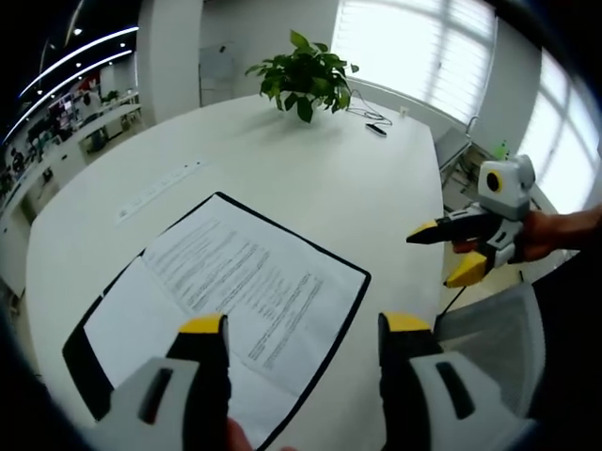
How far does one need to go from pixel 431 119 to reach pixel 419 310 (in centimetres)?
221.7

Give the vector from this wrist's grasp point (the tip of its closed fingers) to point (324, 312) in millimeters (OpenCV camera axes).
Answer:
(23, 48, 108)

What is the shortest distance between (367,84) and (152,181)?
88.70 inches

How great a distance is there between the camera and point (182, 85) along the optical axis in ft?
5.839

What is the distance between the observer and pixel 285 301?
22.9 cm

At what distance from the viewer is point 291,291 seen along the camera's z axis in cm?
23.8

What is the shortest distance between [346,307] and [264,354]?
0.376ft

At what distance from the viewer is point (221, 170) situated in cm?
42.0

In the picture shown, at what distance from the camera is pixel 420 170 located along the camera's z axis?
22.60 inches

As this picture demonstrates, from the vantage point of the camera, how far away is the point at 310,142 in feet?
1.895

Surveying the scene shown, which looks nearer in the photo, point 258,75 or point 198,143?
point 198,143

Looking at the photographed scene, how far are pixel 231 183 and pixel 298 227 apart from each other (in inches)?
7.09

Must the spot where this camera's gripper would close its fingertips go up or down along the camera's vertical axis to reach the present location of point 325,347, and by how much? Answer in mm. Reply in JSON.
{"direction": "down", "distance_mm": 81}

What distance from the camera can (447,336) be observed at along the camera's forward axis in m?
0.206

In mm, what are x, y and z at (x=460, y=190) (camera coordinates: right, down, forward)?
(1636, -363, 1562)

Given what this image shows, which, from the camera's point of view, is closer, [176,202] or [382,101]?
[176,202]

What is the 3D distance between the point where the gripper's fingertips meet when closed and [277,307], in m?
0.119

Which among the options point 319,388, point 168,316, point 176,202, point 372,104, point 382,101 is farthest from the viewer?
point 382,101

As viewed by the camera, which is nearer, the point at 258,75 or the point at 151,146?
the point at 151,146

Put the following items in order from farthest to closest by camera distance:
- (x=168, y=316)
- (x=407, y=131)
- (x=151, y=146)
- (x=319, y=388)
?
1. (x=407, y=131)
2. (x=151, y=146)
3. (x=168, y=316)
4. (x=319, y=388)

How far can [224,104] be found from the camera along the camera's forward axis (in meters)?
0.880

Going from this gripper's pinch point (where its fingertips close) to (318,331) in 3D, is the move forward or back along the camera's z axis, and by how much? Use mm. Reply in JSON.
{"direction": "forward", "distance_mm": 91}

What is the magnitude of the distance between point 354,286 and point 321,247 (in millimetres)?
82

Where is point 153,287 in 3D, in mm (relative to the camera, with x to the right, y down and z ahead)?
(-208, 88, 207)

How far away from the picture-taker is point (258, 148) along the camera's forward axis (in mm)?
512

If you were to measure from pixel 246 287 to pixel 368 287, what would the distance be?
0.168 meters

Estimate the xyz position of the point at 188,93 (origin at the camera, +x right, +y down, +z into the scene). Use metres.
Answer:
(-1.598, -1.833, 1.953)
